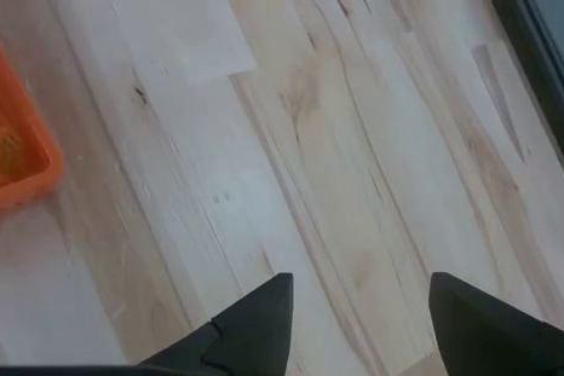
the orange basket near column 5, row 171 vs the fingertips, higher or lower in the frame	Higher
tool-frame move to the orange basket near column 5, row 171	Left 5 inches, up 1 inch, forward 2 inches
